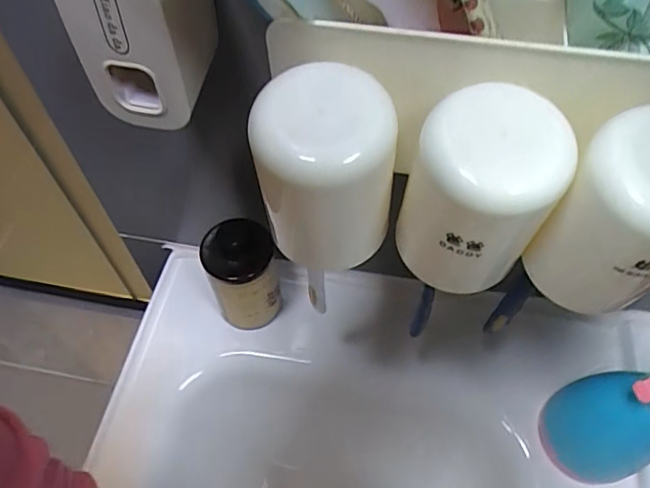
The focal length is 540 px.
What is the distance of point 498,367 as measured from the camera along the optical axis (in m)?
0.526

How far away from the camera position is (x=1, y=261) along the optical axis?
51.02 inches

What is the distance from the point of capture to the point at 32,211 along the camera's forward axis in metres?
1.125

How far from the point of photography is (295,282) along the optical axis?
1.805 ft

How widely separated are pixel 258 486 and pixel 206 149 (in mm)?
346

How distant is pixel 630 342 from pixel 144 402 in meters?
0.483

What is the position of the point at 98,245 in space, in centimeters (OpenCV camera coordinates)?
(-48.3, 0.4, 114.5)

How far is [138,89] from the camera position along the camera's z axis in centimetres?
29.7

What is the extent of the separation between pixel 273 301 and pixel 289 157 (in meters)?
0.319

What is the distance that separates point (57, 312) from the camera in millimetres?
1387

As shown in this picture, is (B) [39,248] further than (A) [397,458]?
Yes

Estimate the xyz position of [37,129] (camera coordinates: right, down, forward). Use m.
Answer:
(-0.430, -0.171, 0.802)

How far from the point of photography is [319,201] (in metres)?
0.219

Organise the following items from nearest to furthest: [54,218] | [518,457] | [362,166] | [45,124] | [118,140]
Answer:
[362,166] → [118,140] → [518,457] → [45,124] → [54,218]

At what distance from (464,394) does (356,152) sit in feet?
1.278

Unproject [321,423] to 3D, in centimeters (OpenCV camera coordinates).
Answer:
(-0.3, 18.3, 54.7)

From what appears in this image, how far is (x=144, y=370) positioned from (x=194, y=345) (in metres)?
0.055

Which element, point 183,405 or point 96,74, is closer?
point 96,74

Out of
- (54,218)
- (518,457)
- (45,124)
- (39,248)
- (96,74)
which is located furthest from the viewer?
(39,248)

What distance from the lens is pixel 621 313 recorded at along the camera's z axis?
0.529m

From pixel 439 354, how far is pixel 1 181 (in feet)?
3.229

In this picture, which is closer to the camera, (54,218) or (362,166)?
(362,166)

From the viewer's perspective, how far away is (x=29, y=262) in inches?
50.24
